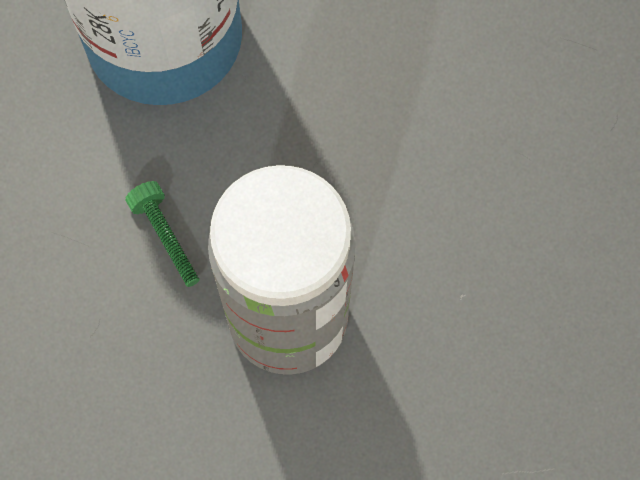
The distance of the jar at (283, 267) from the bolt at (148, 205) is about 7 inches.
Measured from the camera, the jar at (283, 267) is 18 inches away.
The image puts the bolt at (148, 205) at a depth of 23 inches.
